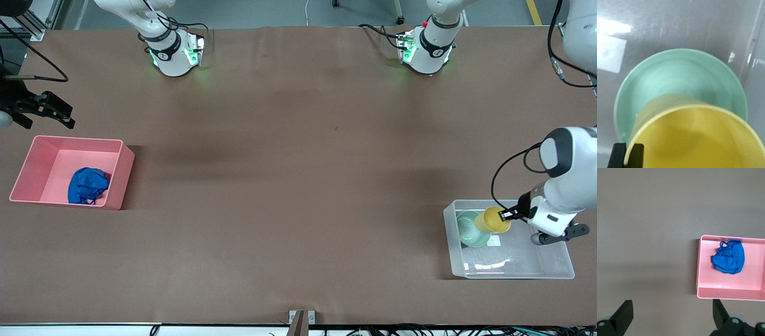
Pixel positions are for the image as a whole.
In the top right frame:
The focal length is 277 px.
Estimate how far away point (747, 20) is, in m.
0.287
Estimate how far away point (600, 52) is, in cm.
29.2
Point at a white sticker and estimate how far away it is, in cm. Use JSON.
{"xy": [601, 50], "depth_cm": 29.1}
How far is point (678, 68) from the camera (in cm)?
27.1
